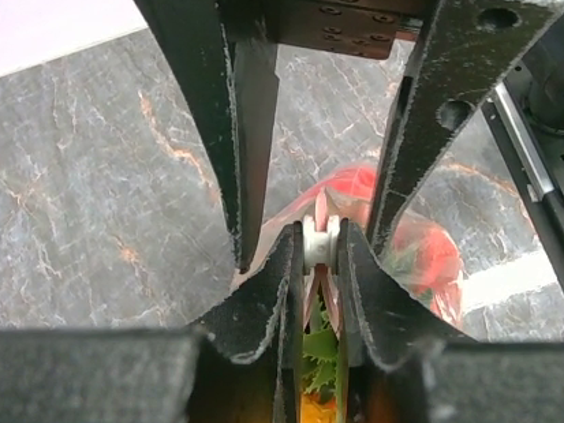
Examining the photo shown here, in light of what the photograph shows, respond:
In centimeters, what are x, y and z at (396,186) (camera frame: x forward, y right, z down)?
(14.5, 3.1, -0.7)

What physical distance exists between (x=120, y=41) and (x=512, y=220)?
0.476 metres

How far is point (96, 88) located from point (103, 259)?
20.4cm

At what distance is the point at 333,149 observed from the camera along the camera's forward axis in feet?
1.710

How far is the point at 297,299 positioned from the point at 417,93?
54 millimetres

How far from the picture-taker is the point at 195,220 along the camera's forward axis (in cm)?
53.2

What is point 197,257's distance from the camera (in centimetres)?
51.9

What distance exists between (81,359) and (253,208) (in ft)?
0.448

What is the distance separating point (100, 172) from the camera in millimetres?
576

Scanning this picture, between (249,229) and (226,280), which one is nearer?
(249,229)

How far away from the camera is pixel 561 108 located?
16.52 inches

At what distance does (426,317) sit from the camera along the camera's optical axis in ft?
0.276

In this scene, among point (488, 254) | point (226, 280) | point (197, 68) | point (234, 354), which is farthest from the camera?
point (226, 280)

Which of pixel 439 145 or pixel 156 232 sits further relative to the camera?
pixel 156 232

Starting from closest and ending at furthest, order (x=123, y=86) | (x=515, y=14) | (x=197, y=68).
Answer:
1. (x=515, y=14)
2. (x=197, y=68)
3. (x=123, y=86)

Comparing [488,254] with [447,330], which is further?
[488,254]

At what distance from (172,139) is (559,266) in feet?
1.291

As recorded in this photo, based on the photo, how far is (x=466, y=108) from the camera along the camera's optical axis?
0.122m

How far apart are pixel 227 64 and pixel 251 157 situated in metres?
0.037

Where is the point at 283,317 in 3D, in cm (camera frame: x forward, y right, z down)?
(9.0, 0.0, 1.7)

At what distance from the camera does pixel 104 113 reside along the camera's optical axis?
23.66 inches

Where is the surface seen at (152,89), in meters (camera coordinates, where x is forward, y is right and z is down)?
(0.597, -0.143, -0.136)

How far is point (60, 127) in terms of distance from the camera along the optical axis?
0.608 metres
